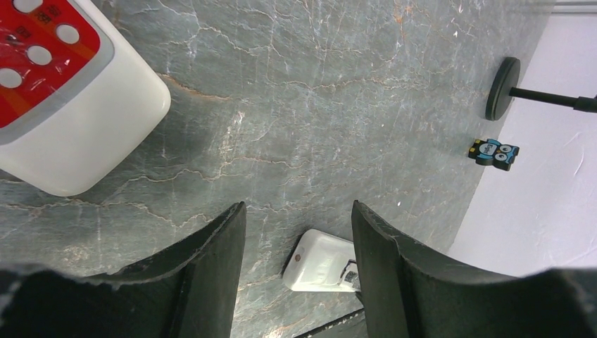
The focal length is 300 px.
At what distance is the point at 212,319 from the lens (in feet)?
0.30

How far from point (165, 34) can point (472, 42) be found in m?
0.39

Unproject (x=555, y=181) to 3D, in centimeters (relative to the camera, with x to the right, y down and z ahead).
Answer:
(58.6, 2.8, 69.5)

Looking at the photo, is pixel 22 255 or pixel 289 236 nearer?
pixel 22 255

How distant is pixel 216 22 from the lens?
134 mm

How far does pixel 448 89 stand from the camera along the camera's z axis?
0.37 metres

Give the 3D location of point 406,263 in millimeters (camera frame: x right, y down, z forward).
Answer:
(26, 24, 77)

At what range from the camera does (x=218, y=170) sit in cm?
16.2

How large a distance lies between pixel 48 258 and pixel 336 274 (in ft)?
0.66

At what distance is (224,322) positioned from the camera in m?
0.11

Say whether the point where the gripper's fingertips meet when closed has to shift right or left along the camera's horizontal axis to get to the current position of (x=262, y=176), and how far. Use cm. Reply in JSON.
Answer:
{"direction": "left", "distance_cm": 2.3}

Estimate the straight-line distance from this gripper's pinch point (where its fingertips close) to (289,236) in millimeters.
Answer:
86

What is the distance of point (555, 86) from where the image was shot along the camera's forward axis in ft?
2.38

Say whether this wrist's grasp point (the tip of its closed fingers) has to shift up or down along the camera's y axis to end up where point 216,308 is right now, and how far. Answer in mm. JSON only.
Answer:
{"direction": "down", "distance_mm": 25}

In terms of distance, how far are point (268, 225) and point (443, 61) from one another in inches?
10.60

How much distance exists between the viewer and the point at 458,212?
67.4cm

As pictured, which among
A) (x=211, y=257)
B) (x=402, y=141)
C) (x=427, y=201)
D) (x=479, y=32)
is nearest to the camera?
(x=211, y=257)

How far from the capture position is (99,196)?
0.402ft

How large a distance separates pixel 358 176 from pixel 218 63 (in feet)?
0.56

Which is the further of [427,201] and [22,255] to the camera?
[427,201]

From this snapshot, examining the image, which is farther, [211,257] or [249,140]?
[249,140]

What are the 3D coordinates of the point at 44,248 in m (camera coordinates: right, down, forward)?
(-0.099, 0.030, 0.115)

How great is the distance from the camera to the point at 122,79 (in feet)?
0.33

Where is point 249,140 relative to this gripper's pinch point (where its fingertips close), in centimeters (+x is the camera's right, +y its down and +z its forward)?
(-2.8, -3.6, 2.1)

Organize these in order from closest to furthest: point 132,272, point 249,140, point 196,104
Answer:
point 132,272 → point 196,104 → point 249,140

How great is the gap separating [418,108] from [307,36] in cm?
19.2

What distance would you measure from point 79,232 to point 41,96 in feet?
0.20
